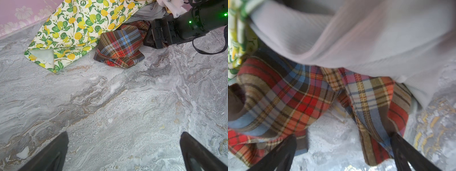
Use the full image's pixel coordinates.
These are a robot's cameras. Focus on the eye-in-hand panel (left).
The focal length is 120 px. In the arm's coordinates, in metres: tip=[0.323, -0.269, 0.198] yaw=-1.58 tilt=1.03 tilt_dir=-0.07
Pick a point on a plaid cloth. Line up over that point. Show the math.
Plaid cloth: pixel (121, 46)
Where the gripper would land: (113, 146)
Offset right in the picture ≈ 0.010 m
Offset up in the picture ≈ 0.232 m
Picture right, in the arm's axes = (cos(yaw), sin(yaw)) = (cos(-1.58), sin(-1.58)) = (-0.009, -1.000)
Picture up, in the arm's axes = (-sin(yaw), cos(yaw)) = (1.000, -0.009)
Move = offset right × picture right + offset up × picture up = 0.010 × (-0.009, -1.000) + 0.232 × (1.000, -0.009) = (0.232, -0.012) m
New position = tip + move = (0.323, -0.269) + (0.232, -0.012) = (0.555, -0.281) m
Length of the move = √(0.232² + (-0.012)²) = 0.232 m
Lined up before the move (within 0.02 m)? 0.232 ≥ 0.02, so no
